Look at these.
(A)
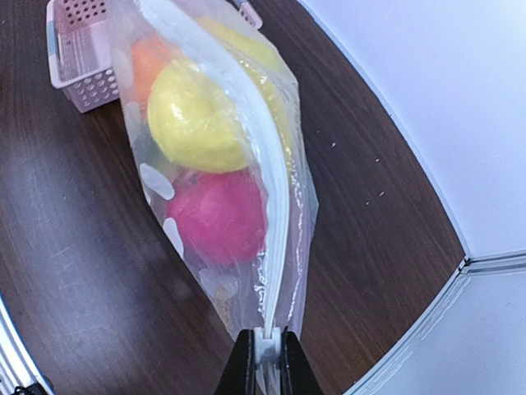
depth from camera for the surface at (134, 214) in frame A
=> It's about 32.0 centimetres away.
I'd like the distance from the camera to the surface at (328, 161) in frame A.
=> Roughly 41.6 centimetres.
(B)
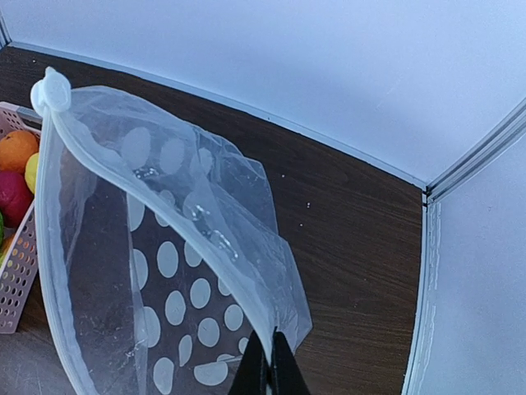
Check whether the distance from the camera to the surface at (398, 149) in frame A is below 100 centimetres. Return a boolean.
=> true
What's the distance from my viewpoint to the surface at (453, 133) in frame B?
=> Around 39.6 centimetres.
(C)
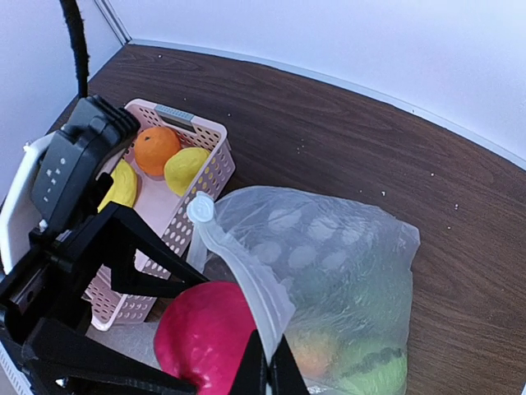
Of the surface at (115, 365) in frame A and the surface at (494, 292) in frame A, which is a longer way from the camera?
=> The surface at (494, 292) in frame A is further away.
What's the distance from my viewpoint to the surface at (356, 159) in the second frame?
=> The surface at (356, 159) in the second frame sits about 48.2 centimetres away.
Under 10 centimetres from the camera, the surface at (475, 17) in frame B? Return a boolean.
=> false
